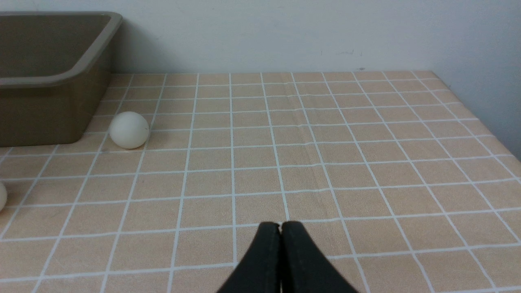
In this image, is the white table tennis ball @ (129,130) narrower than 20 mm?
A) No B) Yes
A)
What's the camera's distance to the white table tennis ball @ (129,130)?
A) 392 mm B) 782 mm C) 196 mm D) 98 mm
A)
